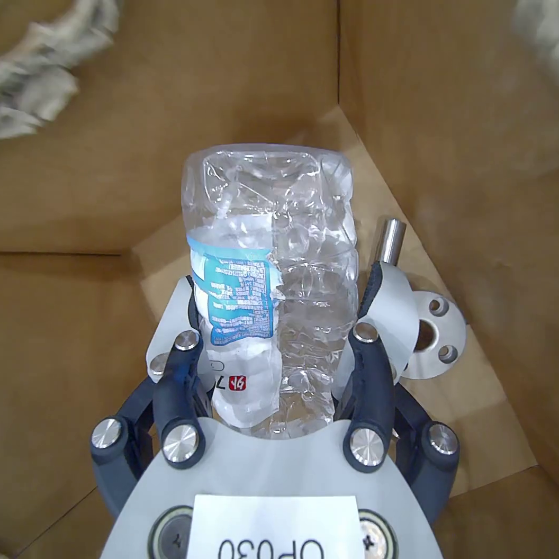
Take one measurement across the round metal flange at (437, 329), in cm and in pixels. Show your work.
Actual span ≈ 5.2 cm
Opposite edges: (431, 377), (442, 296)
Span in the image = √((442 - 431)² + (377 - 296)²) = 82 px
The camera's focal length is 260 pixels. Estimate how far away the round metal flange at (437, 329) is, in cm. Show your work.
Depth = focal length · actual span / span in the image = 260 · 5.2 / 82 = 16.5 cm
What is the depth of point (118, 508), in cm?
7.3
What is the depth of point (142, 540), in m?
0.064
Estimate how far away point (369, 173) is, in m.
0.186
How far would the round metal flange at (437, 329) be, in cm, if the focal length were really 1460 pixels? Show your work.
Depth = focal length · actual span / span in the image = 1460 · 5.2 / 82 = 92.6 cm
